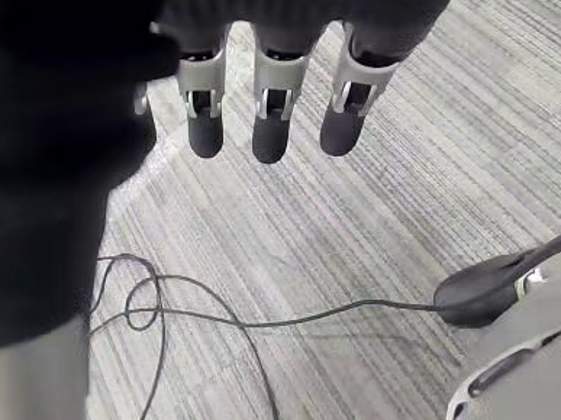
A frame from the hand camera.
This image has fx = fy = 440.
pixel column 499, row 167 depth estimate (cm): 61.8
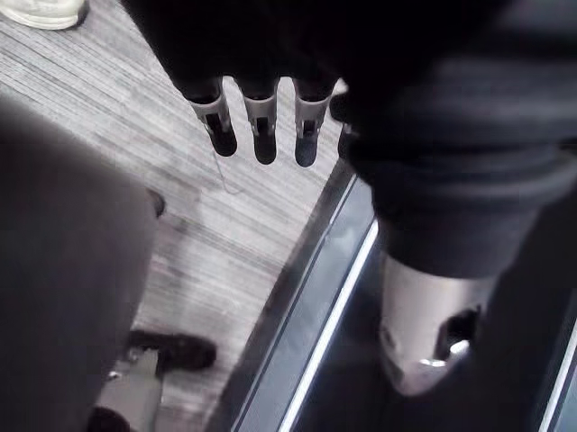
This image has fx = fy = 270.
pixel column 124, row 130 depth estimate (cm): 52.4
